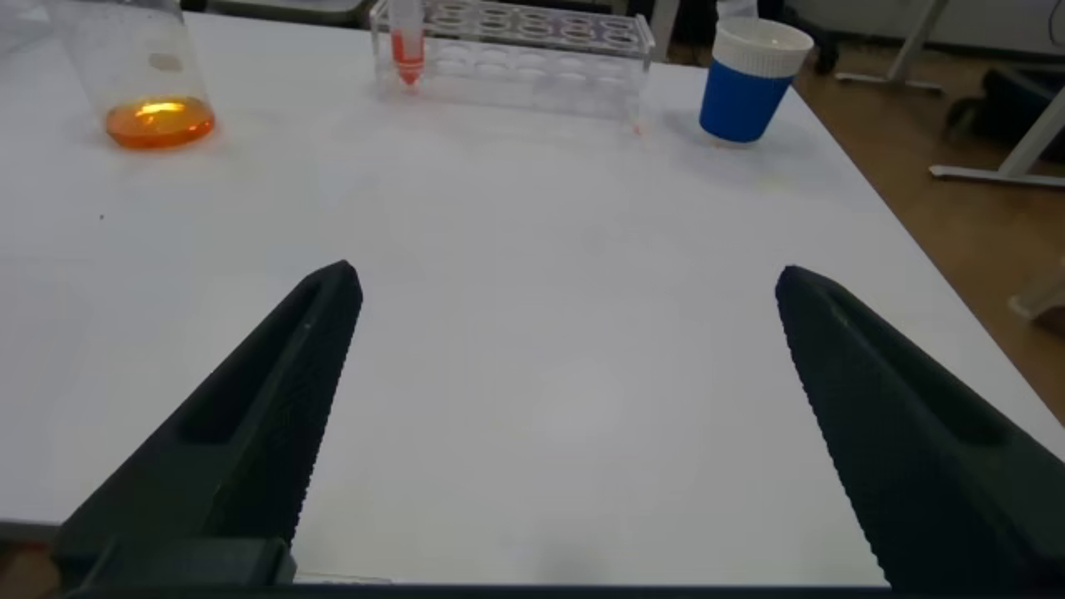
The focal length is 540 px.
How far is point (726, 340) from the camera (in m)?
0.317
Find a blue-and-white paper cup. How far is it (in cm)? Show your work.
Location: (759, 47)
Endpoints: (709, 74), (786, 89)
Size in pixels = sqrt((786 - 709)^2 + (89 - 74)^2) = 78 px
Actual size: about 6.3 cm
Distance = focal length * actual size / size in pixels = 540 * 6.3 / 78 = 43.6 cm
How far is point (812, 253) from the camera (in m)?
0.383
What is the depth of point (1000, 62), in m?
3.242
